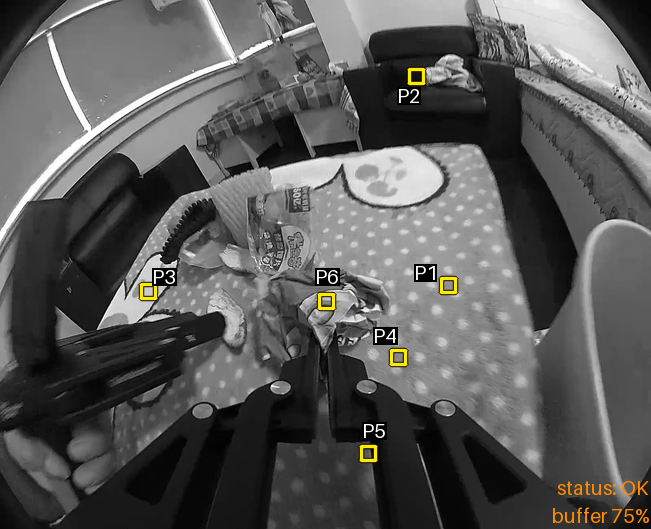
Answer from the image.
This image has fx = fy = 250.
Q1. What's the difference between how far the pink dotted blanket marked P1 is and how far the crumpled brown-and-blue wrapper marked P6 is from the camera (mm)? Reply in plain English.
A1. Relative to the crumpled brown-and-blue wrapper marked P6, the pink dotted blanket marked P1 is further back by 42 mm.

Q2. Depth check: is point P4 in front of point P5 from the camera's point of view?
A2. No

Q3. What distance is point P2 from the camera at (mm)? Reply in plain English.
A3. Relative to the camera, point P2 sits at a depth of 1068 mm.

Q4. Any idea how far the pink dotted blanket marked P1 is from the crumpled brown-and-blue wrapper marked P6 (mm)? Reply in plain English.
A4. The segment joining the pink dotted blanket marked P1 and the crumpled brown-and-blue wrapper marked P6 has a length of 93 mm.

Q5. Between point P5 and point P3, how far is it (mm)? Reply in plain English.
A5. The distance separating point P3 and point P5 is roughly 322 mm.

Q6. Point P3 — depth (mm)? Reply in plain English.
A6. The depth at point P3 is 279 mm.

